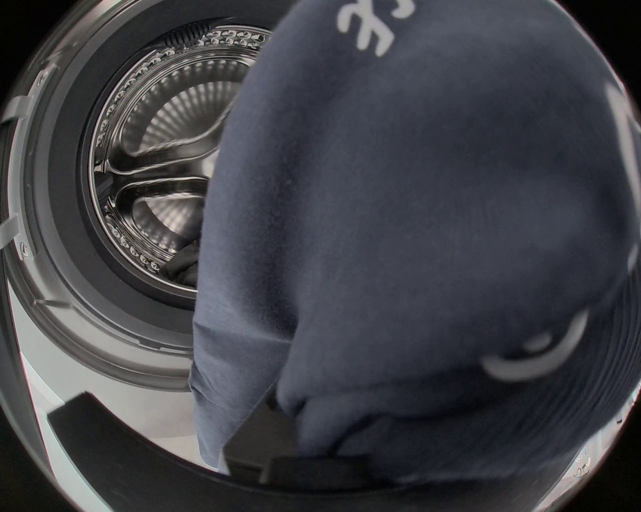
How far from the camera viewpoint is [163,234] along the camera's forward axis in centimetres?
30.1

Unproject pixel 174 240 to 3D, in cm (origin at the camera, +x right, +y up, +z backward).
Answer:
(-33.2, 3.4, -32.3)

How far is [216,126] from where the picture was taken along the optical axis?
24.9 cm

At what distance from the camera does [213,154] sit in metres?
0.267

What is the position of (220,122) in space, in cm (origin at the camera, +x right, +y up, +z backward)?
(-18.9, 25.4, -24.8)

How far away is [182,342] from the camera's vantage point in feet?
0.397

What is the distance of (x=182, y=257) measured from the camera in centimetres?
21.3

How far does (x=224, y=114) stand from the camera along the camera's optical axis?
24.5cm

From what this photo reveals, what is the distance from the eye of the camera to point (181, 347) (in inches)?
4.72

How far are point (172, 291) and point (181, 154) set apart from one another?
0.264 m

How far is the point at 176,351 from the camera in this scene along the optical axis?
0.386 feet

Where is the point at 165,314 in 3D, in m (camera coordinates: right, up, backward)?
(-0.146, -0.055, -0.125)

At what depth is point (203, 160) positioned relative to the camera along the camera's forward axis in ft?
0.869
